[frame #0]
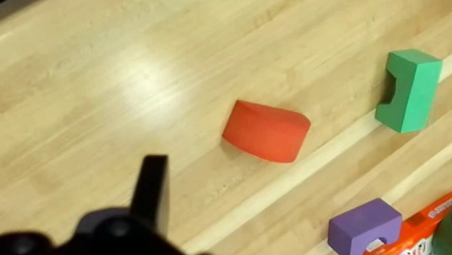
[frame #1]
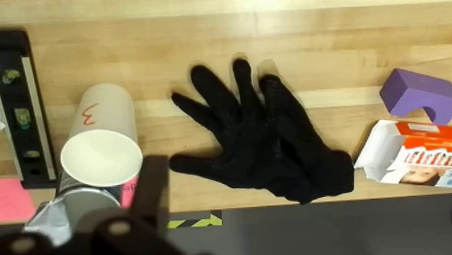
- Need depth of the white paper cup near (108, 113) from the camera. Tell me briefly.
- 51.6 cm.
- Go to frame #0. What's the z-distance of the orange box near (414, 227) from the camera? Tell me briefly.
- Depth: 66.6 cm.
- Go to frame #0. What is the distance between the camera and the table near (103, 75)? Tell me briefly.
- I'd estimate 37.9 cm.
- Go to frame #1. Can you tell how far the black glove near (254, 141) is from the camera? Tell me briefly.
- Approximately 59.4 cm.
